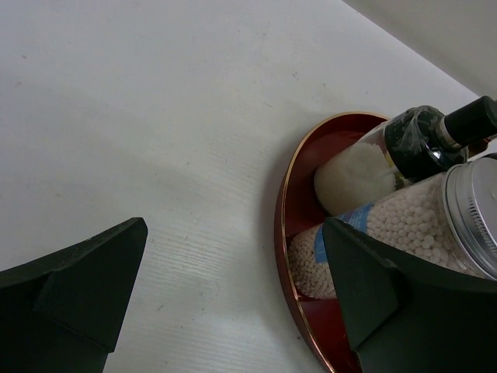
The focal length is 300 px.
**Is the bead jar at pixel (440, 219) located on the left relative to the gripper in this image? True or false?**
false

